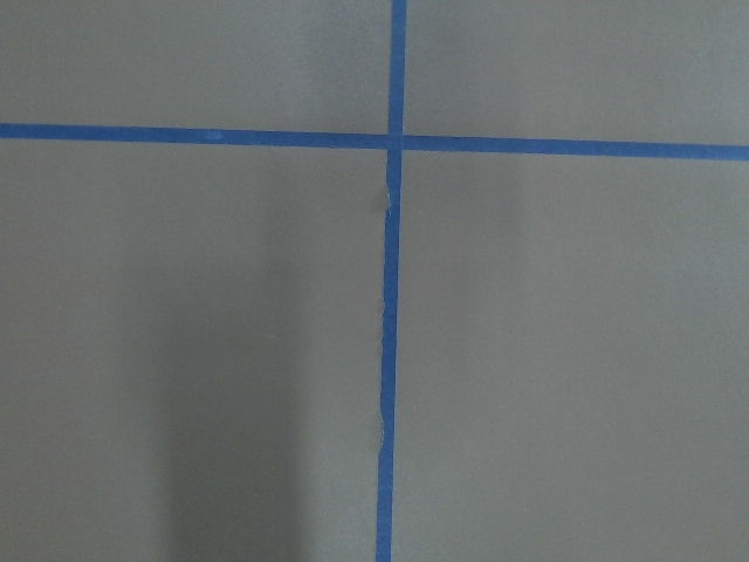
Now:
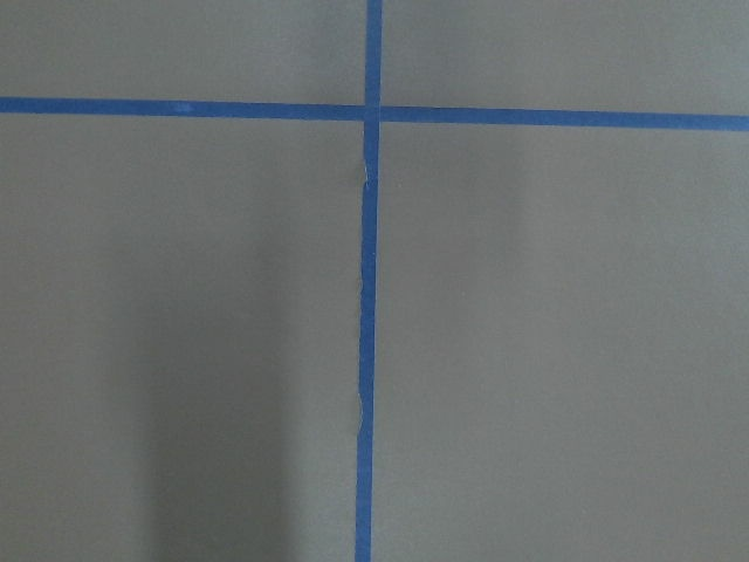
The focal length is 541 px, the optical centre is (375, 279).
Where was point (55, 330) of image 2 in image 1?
[87, 348]
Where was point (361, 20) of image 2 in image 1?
[384, 53]
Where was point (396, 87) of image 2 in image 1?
[418, 117]
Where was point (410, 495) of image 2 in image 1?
[429, 513]
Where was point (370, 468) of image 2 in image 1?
[390, 486]
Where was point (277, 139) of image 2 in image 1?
[304, 167]
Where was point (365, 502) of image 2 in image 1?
[385, 520]
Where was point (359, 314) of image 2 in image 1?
[381, 335]
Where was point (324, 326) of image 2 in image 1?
[347, 346]
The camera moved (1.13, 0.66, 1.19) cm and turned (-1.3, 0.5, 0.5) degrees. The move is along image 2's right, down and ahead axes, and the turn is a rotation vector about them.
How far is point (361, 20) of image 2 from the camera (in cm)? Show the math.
Match in image 1: (384, 53)
Lens distortion: small
With the camera's turn undone = (384, 53) rotated by (1.3, -0.5, -0.5) degrees = (377, 38)
Disparity in y = 38 - 20 = 18 px
Pixels from centre = 38 - 279 = -241 px
Depth = (focal length × move down - pixels from centre × move ahead) / disparity = (541 × 0.66 - (-241) × 1.19) / 18 = (357.06 - (-286.79)) / 18 = 643.85 / 18 = 35.8 cm
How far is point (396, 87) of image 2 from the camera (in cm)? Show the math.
Match in image 1: (418, 117)
Lens distortion: small
With the camera's turn undone = (418, 117) rotated by (1.3, -0.5, -0.5) degrees = (412, 103)
Disparity in x = 412 - 396 = 16 px
Pixels from centre = 412 - 375 = 37 px
Depth = (focal length × move right - pixels from centre × move ahead) / disparity = (541 × 1.13 - 37 × 1.19) / 16 = (611.33 - 44.03) / 16 = 567.3 / 16 = 35.5 cm
